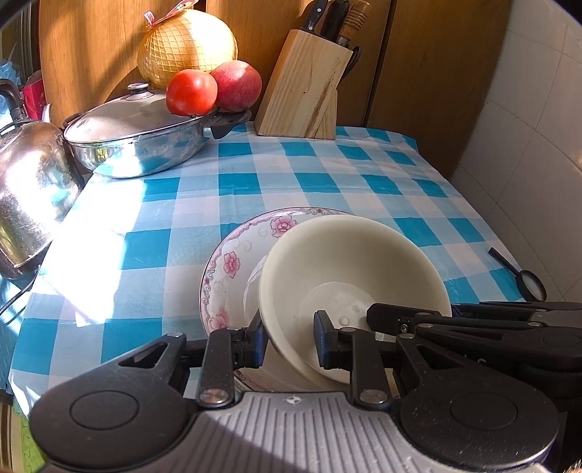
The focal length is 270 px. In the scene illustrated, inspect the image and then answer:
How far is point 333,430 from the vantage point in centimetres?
4.9

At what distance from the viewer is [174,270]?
0.241 m

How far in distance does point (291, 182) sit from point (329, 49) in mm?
267

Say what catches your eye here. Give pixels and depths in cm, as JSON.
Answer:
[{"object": "black spoon", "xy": [524, 276], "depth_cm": 29.8}, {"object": "netted pomelo", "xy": [187, 45], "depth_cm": 27.2}, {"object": "flowered plate", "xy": [232, 265], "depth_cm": 20.2}, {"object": "apple", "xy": [236, 85], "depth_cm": 31.7}, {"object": "blue-checked cloth", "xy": [327, 174], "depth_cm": 40.5}, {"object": "knife block", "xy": [303, 91], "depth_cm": 43.2}]

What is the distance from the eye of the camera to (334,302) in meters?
0.177

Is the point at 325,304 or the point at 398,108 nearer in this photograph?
the point at 325,304

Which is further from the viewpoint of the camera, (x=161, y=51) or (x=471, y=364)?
(x=161, y=51)

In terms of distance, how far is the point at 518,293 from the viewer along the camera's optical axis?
0.283 meters

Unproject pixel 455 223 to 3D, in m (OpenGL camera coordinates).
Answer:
(0.254, 0.046, -0.371)

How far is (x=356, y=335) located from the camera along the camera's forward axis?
0.319ft

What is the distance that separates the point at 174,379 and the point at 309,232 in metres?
0.116

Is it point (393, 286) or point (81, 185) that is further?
point (81, 185)

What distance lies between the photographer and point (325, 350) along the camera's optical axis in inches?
3.98

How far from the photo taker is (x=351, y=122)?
57.8 cm

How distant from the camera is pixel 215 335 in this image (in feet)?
0.312

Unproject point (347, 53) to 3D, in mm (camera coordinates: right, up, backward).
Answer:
(97, 360, -386)

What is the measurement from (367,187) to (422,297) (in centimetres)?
27.4

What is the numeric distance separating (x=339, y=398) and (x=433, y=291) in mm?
121
